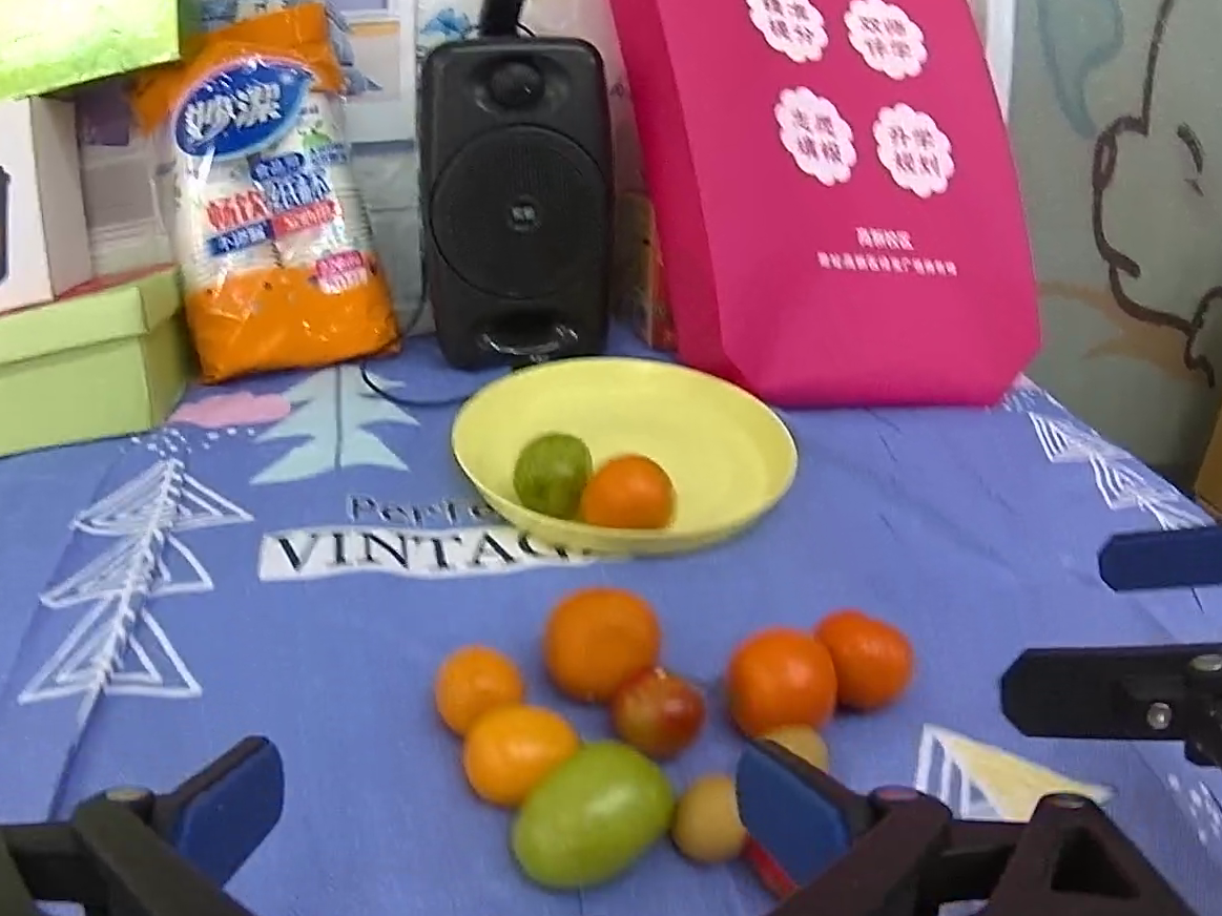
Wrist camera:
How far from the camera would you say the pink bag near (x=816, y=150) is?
around 0.450 m
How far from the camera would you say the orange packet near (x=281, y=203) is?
around 0.487 m
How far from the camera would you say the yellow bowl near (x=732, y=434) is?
around 0.448 m
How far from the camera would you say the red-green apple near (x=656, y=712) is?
around 0.248 m
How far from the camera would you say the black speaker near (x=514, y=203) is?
around 0.474 m
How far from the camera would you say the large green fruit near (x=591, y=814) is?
around 0.203 m
